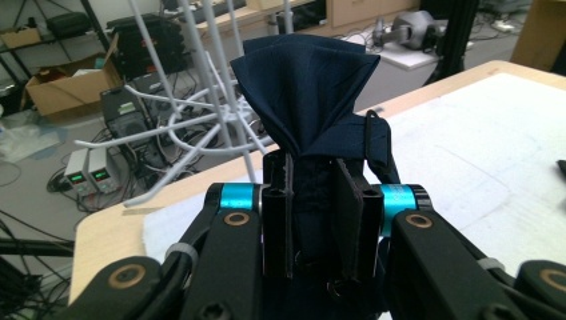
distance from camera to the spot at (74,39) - 7.6 feet
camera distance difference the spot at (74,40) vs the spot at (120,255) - 6.4 feet
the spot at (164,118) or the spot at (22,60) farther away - the spot at (22,60)
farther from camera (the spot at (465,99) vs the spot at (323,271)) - the spot at (465,99)
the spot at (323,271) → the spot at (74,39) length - 9.8 feet
